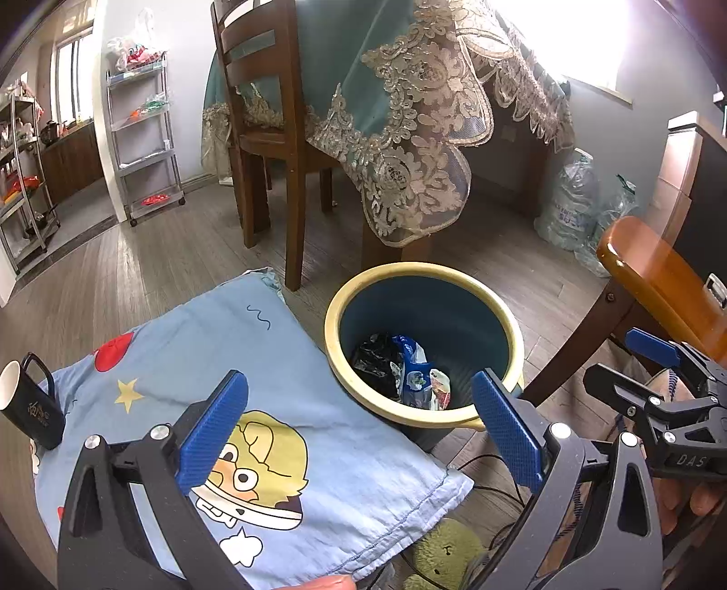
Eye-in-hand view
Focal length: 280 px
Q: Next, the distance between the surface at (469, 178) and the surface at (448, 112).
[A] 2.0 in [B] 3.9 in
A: B
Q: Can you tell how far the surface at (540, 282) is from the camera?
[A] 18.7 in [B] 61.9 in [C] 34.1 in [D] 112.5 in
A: C
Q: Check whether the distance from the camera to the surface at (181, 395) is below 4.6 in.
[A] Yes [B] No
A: B
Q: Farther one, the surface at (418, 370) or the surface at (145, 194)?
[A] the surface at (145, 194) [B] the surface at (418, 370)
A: A
